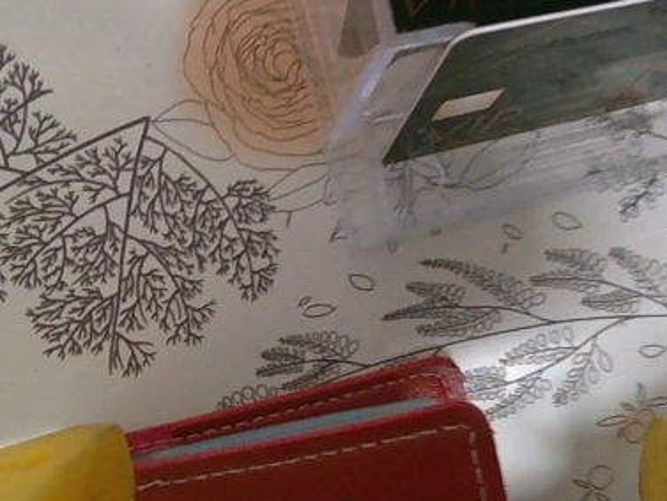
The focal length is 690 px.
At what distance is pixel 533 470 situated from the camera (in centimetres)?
15.1

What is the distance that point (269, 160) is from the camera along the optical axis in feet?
0.45

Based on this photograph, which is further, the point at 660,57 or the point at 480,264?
the point at 480,264

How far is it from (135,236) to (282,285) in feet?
0.10

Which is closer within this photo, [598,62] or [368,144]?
[598,62]

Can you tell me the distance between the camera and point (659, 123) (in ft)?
0.50

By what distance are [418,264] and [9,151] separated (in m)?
0.08

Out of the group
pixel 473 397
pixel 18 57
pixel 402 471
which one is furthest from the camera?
pixel 473 397

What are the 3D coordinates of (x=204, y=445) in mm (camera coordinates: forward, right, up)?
(118, -21, -32)

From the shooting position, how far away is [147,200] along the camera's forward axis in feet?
0.43

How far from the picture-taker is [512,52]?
3.74 inches

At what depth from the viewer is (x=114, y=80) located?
12.9cm

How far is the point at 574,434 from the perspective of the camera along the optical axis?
0.499 ft

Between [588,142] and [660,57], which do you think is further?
[588,142]

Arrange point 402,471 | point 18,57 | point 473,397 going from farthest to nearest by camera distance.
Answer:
point 473,397
point 18,57
point 402,471

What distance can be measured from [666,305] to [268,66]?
0.10 metres

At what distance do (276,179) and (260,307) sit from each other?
25 mm

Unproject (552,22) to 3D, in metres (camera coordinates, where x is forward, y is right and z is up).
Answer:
(0.088, 0.029, 0.030)

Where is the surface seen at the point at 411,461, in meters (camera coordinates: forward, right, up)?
(0.104, 0.012, -0.031)

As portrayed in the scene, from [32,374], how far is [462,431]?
7.9cm

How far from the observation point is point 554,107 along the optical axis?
0.426 ft

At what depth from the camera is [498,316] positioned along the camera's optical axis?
5.79 inches

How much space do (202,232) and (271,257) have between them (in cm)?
1.4
